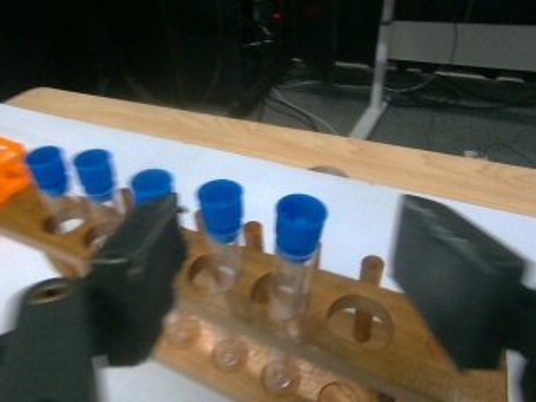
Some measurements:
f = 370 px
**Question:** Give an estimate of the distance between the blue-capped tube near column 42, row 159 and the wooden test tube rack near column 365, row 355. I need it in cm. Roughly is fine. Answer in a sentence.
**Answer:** A straight line from the blue-capped tube near column 42, row 159 to the wooden test tube rack near column 365, row 355 would be 15 centimetres long.

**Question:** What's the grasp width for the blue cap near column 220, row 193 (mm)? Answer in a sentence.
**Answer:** A grasp on the blue cap near column 220, row 193 requires a jaw opening of about 14 millimetres.

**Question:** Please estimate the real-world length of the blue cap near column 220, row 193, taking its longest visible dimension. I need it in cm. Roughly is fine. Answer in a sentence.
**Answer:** At its longest, the blue cap near column 220, row 193 measures roughly 2 centimetres.

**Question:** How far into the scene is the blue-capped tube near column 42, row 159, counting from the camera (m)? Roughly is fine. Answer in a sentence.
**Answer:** The blue-capped tube near column 42, row 159 appears at a camera distance of 0.16 metres.

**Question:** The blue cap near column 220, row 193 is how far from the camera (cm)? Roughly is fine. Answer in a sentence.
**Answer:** Along the camera's viewing axis, the blue cap near column 220, row 193 is 13 centimetres out.

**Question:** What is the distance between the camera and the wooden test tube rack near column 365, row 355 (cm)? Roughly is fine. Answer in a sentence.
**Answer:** The distance from the camera to the wooden test tube rack near column 365, row 355 is 12 centimetres.

